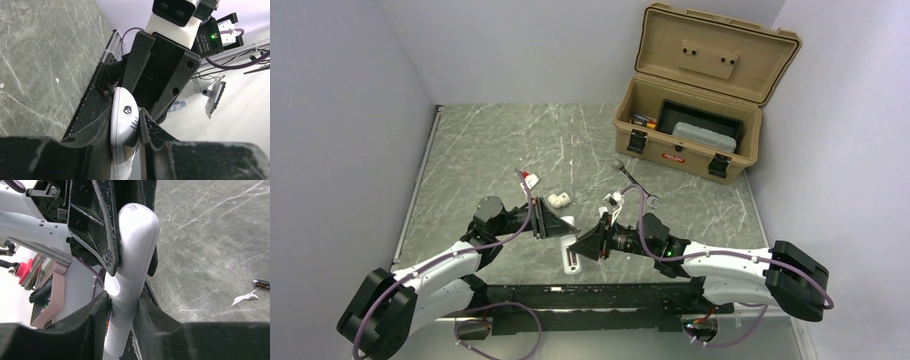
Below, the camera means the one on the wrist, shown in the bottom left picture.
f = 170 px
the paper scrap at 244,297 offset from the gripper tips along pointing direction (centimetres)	4.1
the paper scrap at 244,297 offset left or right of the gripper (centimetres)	right 16.2
